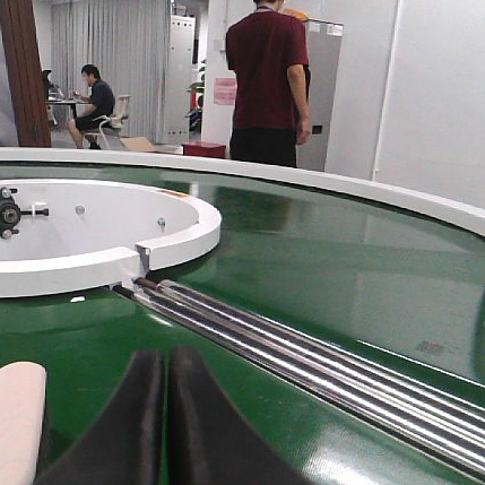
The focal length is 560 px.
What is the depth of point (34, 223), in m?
1.183
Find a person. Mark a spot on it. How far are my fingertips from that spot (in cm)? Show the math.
Where the fingertips would meet: pixel (165, 388), depth ≈ 12.0 cm
Person: pixel (267, 76), depth ≈ 290.6 cm
Ahead = object depth − fingertip depth = 290.6 − 12.0 = 278.6 cm
Right of the fingertips ≈ 52.8 cm
Down from the fingertips ≈ -91.8 cm
Straight-line distance = √(ahead² + right² + down²) = √(278.6² + 52.8² + (-91.8)²) = 298.0 cm
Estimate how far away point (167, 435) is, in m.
0.113
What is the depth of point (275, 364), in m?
0.539
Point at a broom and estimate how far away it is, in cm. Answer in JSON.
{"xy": [8, 439], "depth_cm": 32.5}
